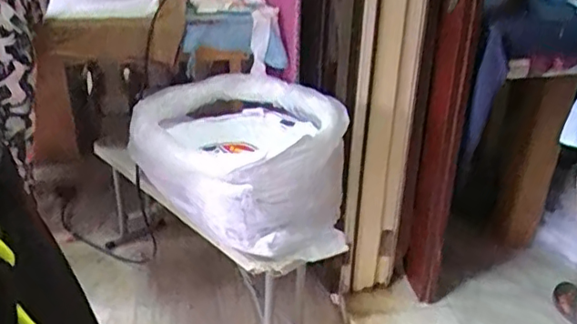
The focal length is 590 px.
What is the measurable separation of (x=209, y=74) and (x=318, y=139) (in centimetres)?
42.7

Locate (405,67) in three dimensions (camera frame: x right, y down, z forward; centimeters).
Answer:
(25.8, -20.8, 131.3)

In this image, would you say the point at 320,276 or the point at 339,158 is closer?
the point at 339,158

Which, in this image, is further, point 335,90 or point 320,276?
point 320,276

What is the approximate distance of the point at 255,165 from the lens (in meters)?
1.25

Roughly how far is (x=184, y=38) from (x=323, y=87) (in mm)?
401

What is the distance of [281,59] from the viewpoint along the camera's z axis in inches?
60.86

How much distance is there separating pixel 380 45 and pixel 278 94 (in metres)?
0.31

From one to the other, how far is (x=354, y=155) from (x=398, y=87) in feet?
0.64

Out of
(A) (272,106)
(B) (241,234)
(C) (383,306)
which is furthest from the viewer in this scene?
(C) (383,306)

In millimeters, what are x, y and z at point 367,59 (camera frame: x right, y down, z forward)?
(180, -234, 1361)

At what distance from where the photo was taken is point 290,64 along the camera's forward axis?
152.8cm

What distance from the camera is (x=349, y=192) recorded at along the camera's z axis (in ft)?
4.98

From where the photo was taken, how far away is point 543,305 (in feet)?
5.56

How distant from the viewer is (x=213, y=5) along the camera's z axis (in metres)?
1.58

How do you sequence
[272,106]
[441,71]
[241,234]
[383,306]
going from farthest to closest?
[383,306], [272,106], [441,71], [241,234]

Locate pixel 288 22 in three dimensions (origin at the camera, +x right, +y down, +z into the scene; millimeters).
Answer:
(-1, -354, 1506)

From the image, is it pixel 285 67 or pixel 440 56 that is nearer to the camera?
pixel 440 56

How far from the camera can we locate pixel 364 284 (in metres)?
1.72

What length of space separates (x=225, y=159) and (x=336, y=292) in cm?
59.8

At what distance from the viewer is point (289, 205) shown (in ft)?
4.19

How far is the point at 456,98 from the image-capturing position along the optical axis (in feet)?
4.57

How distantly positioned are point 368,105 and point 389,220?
383mm
